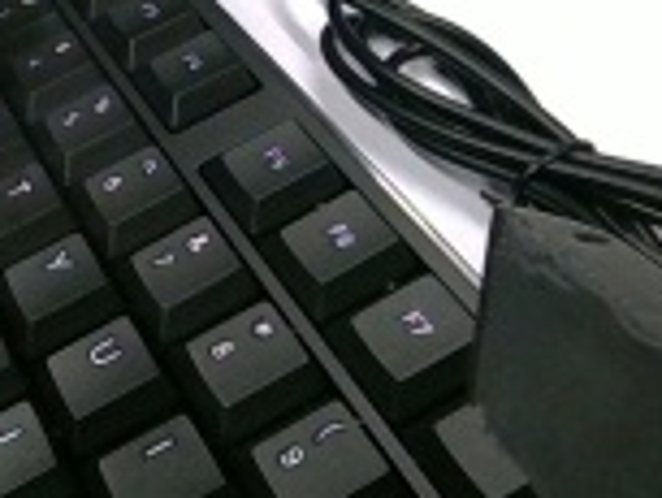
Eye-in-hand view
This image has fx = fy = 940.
- Pixel (499, 184) or pixel (28, 236): which one is nearer the camera?
[A] pixel (28, 236)
[B] pixel (499, 184)
- A
- the depth at pixel (356, 123)?
[A] 192 millimetres
[B] 103 millimetres
- A
- For pixel (80, 28) and pixel (309, 257), which is farther from the camera?
[A] pixel (80, 28)
[B] pixel (309, 257)
- A
- From where this photo was taken, how far away is pixel (253, 166)?
[A] 307 millimetres
[B] 158 millimetres
- B
- please estimate depth for pixel (54, 352)
[A] 43 millimetres
[B] 260 millimetres
[C] 79 millimetres
[D] 143 millimetres
- D
- Estimate the real-world distance between pixel (253, 166) and pixel (54, 352).
[A] 121 millimetres
[B] 74 millimetres
[C] 45 millimetres
- C
